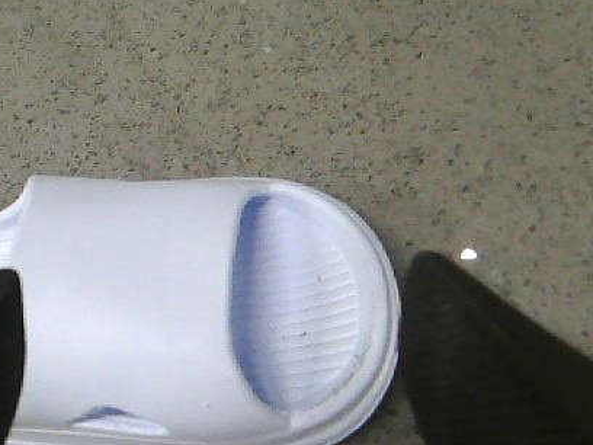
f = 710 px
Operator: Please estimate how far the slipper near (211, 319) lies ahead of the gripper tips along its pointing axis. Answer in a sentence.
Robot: The approach depth from the fingertips to the slipper near (211, 319) is about 0.080 metres.
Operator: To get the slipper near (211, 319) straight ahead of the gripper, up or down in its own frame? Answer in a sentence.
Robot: To aim directly at the slipper near (211, 319), the end effector must shift, in its own frame, down.
